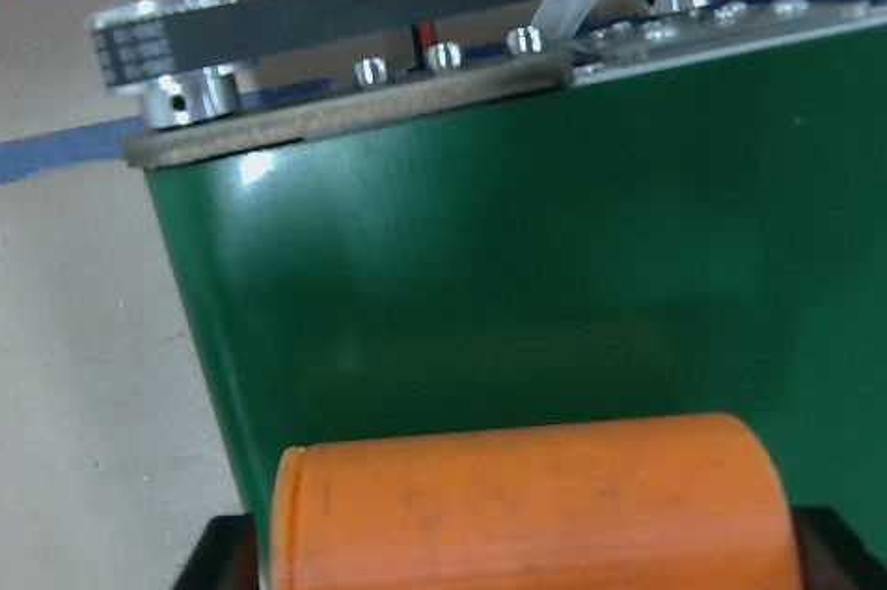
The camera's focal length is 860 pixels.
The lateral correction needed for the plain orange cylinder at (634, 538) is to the right.
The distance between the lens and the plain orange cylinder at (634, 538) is 14 cm.
